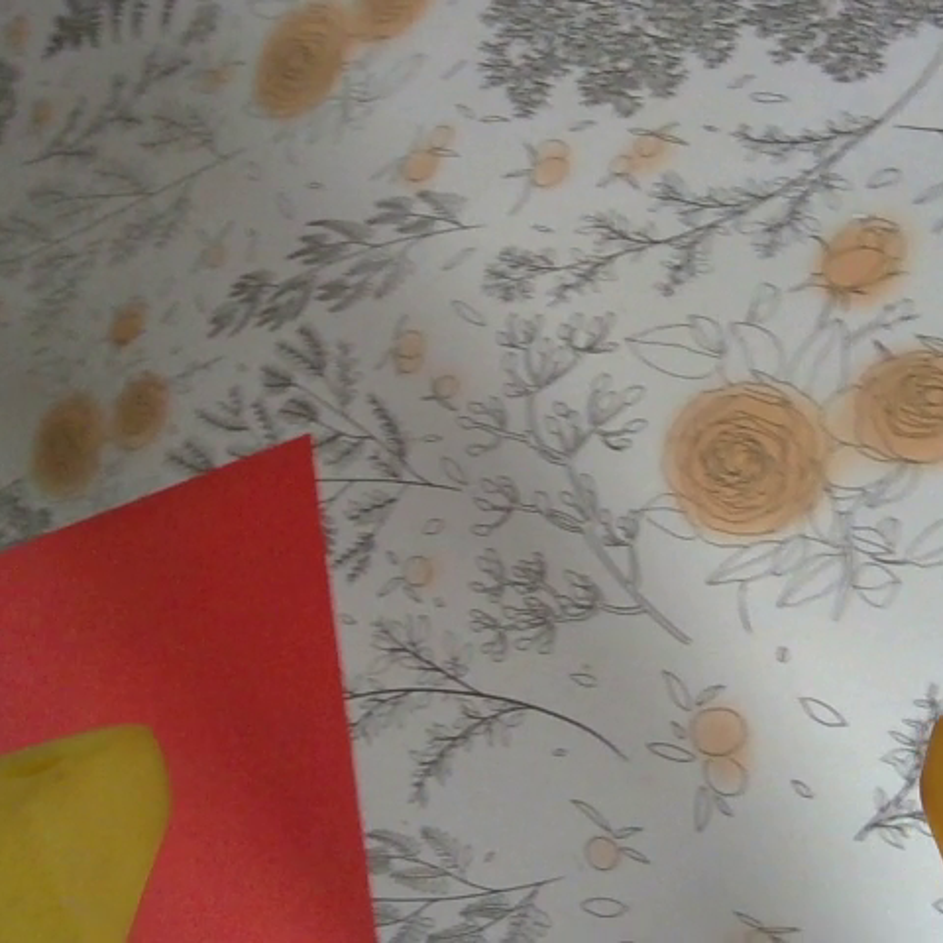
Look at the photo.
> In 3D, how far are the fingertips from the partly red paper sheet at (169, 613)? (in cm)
approx. 21.1 centimetres
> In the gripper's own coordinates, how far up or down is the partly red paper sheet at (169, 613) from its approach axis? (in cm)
down by 8.3 centimetres
